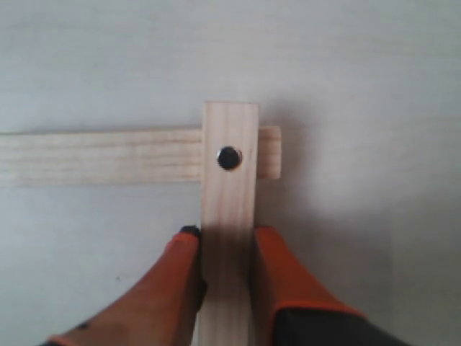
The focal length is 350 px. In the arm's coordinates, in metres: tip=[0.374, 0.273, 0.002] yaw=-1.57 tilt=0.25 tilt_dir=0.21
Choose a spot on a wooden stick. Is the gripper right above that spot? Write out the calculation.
Wooden stick: at (228, 188)
Where the gripper would land: (228, 251)
Error right in the picture ≈ 0.000 m
Error up in the picture ≈ 0.023 m
Picture right, in the arm's axes = (cos(yaw), sin(yaw)) = (cos(-1.57), sin(-1.57)) = (0.001, -1.000)
Picture up, in the arm's axes = (-sin(yaw), cos(yaw)) = (1.000, 0.001)
Move = error right × picture right + error up × picture up = 0.000 × (0.001, -1.000) + 0.023 × (1.000, 0.001) = (0.023, 0.000) m
Goal = tip + move = (0.374, 0.273) + (0.023, 0.000) = (0.397, 0.273) m
Length of the move = √(0.023² + 0.000²) = 0.023 m
Lined up (within 0.02 m)? 0.023 ≥ 0.02, so no
